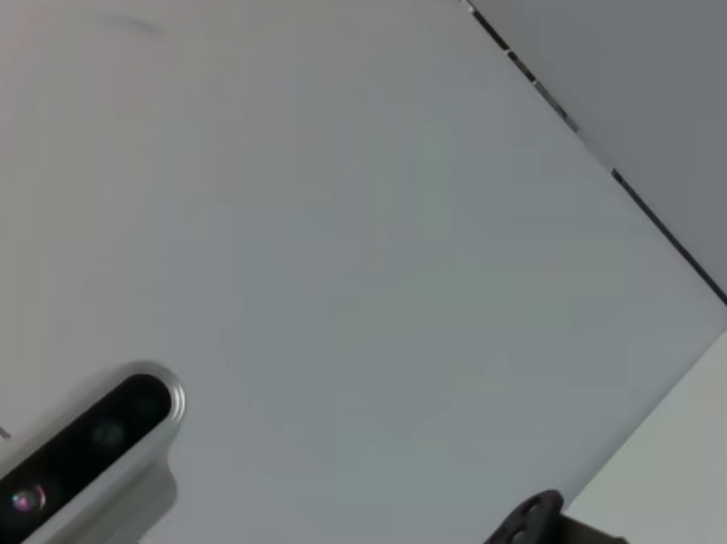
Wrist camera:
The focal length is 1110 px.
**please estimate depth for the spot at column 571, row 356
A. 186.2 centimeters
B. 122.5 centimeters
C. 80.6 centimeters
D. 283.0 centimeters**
C. 80.6 centimeters

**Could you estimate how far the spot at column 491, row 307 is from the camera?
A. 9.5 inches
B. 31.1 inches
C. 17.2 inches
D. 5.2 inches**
B. 31.1 inches

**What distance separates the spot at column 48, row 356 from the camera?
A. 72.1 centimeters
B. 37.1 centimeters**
A. 72.1 centimeters

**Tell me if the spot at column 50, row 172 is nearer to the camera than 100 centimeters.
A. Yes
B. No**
A. Yes

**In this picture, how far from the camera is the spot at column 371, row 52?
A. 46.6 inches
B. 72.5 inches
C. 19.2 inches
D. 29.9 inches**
D. 29.9 inches

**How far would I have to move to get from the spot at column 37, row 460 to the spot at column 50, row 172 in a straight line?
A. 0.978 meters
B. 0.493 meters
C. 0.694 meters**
B. 0.493 meters

